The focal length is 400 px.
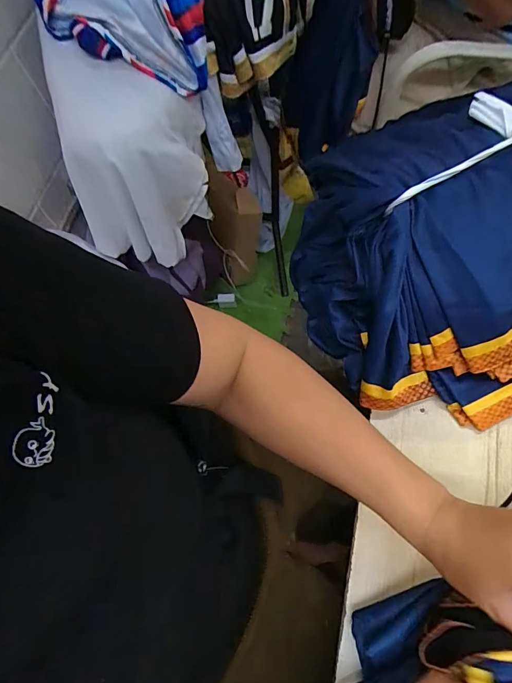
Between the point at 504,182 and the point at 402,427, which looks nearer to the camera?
the point at 504,182

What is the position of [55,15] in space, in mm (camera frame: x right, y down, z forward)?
(-291, -480, 694)

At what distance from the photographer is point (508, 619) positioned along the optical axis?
23.9cm

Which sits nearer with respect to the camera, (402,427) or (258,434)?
(258,434)

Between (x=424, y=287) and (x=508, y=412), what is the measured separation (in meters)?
0.176

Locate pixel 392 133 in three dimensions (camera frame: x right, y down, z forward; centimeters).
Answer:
(16.3, -23.6, 47.7)

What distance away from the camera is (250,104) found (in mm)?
1099

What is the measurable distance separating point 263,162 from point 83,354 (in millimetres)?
1139

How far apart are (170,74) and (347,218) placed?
1.434 feet

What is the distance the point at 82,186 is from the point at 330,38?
538 millimetres

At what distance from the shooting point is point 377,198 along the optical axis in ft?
1.289

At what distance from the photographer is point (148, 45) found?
2.190ft

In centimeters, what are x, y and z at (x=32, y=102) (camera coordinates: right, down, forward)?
(-46.7, -50.0, 97.8)

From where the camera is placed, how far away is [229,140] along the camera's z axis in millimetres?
802

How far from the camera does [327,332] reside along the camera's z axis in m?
0.482

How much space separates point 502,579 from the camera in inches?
9.24

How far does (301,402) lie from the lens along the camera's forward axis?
32.2 centimetres

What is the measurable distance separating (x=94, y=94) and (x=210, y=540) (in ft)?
2.273

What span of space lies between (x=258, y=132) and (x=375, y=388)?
0.987 m

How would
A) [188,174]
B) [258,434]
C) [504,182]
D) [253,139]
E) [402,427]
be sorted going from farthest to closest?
[253,139], [188,174], [402,427], [504,182], [258,434]

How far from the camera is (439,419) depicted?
43.4 cm

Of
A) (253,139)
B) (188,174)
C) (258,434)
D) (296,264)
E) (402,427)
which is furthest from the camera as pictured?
(253,139)

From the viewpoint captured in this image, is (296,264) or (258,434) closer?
(258,434)
